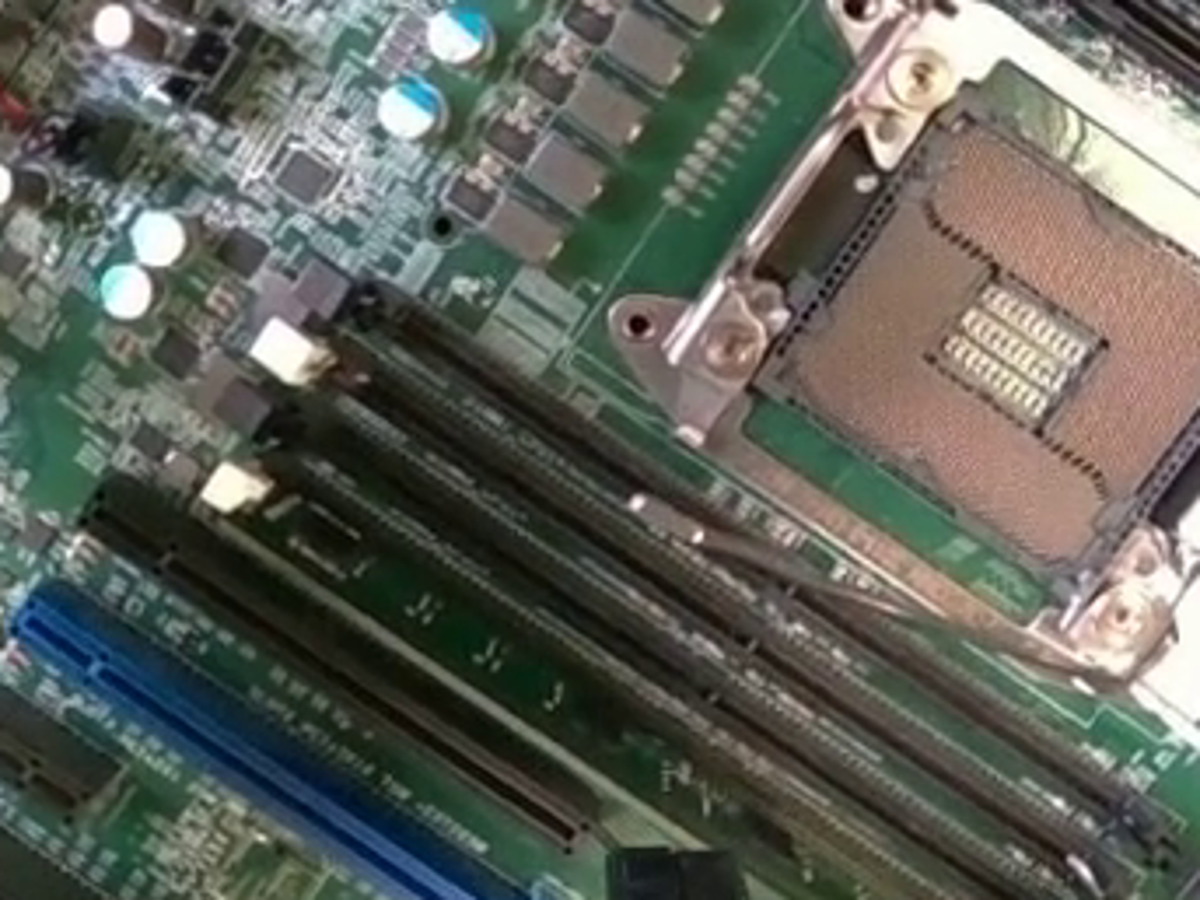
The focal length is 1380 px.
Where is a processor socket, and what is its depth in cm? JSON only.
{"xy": [1002, 334], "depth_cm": 20.2}
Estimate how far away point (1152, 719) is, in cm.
20.7
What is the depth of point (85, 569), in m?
0.22
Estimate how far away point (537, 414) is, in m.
0.20
